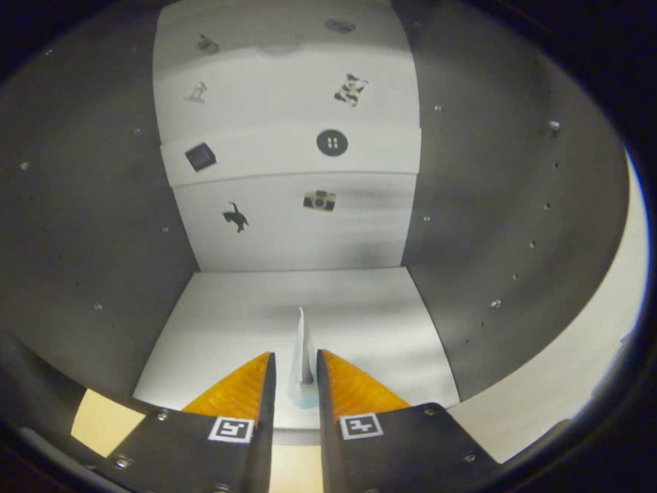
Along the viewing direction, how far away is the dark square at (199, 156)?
about 11.6 inches
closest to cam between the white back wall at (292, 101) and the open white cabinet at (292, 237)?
the white back wall
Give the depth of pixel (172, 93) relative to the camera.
about 9.1 inches
